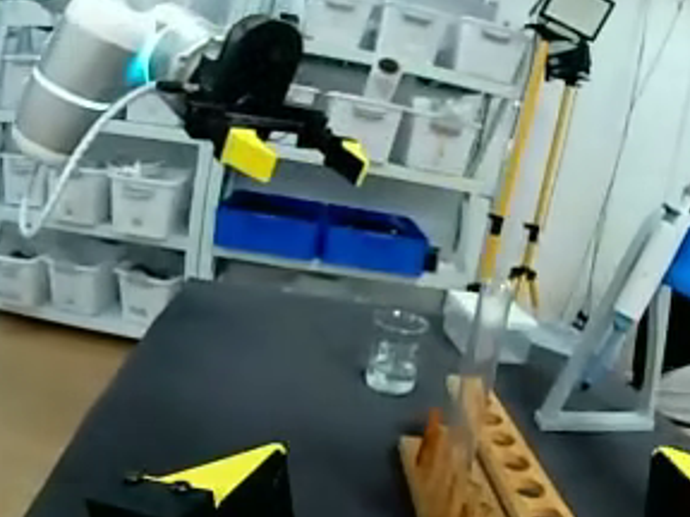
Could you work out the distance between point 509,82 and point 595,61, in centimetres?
91.2 cm
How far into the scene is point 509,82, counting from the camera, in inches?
74.6 in
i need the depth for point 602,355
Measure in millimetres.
447 mm
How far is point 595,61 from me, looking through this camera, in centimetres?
237.3 cm
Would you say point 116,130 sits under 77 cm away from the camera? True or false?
false
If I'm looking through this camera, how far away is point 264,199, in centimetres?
241.5 cm
